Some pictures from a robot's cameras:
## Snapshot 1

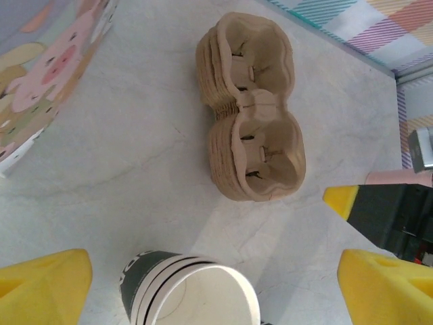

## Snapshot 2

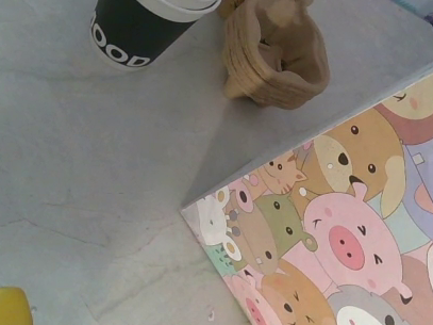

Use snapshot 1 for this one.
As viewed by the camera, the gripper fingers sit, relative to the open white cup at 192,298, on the right.
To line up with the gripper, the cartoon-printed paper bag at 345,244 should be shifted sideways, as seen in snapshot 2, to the left.
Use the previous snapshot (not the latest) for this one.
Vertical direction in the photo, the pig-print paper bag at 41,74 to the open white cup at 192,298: down.
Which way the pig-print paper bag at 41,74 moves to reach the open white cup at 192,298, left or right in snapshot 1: right.
